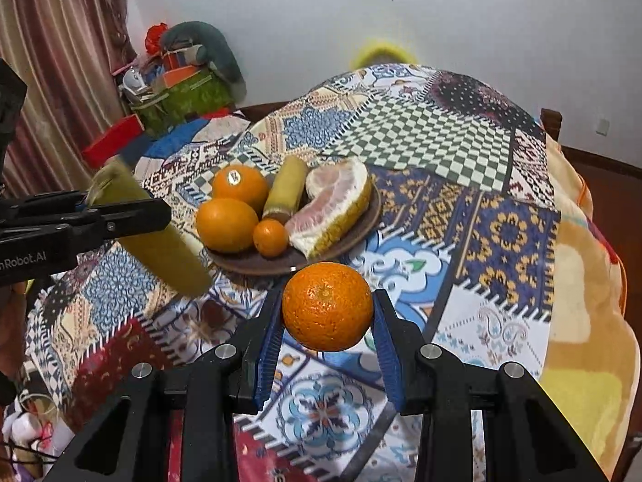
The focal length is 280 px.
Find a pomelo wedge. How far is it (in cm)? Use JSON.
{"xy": [333, 205], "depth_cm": 25.6}
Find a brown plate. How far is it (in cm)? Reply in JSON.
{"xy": [361, 228], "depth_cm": 25.3}
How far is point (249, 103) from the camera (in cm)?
168.2
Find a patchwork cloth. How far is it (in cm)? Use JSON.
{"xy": [425, 146], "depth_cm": 37.2}
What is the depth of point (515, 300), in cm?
19.3
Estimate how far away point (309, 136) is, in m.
0.455
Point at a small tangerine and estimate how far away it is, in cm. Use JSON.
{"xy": [270, 238], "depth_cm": 24.8}
